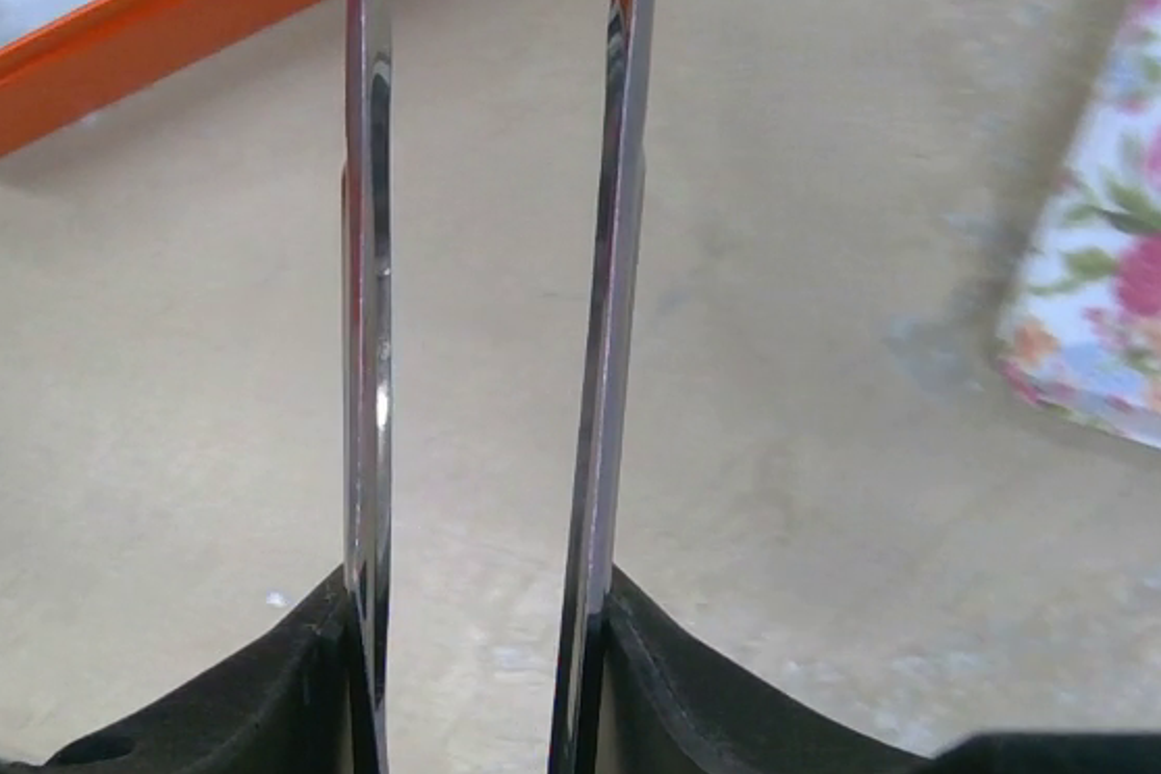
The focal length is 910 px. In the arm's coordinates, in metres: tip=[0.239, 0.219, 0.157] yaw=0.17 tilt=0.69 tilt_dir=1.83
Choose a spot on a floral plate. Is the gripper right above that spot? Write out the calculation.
Floral plate: pixel (1159, 346)
Spot straight below the gripper: (516, 438)
Gap right in the picture: about 0.196 m
Gap up in the picture: about 0.031 m
Picture right, in the arm's axes = (cos(yaw), sin(yaw)) = (cos(0.17), sin(0.17)) = (0.986, 0.169)
Picture up, in the arm's axes = (-sin(yaw), cos(yaw)) = (-0.169, 0.986)
Move = gap right * picture right + gap up * picture up = 0.196 * (0.986, 0.169) + 0.031 * (-0.169, 0.986) = (0.188, 0.064) m
Goal = tip + move = (0.239, 0.219) + (0.188, 0.064) = (0.427, 0.283) m
Distance to move = sqrt(0.188^2 + 0.064^2) = 0.199 m
Lined up (within 0.02 m)? 0.199 >= 0.02, so no
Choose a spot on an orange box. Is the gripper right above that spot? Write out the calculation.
Orange box: pixel (179, 13)
Spot straight below the gripper: (516, 438)
Gap right in the picture: about -0.086 m
Gap up in the picture: about 0.116 m
Picture right, in the arm's axes = (cos(yaw), sin(yaw)) = (cos(0.17), sin(0.17)) = (0.986, 0.169)
Picture up, in the arm's axes = (-sin(yaw), cos(yaw)) = (-0.169, 0.986)
Move = gap right * picture right + gap up * picture up = -0.086 * (0.986, 0.169) + 0.116 * (-0.169, 0.986) = (-0.104, 0.100) m
Goal = tip + move = (0.239, 0.219) + (-0.104, 0.100) = (0.135, 0.319) m
Distance to move = sqrt((-0.104)^2 + 0.100^2) = 0.144 m
Lined up (within 0.02 m)? 0.144 >= 0.02, so no
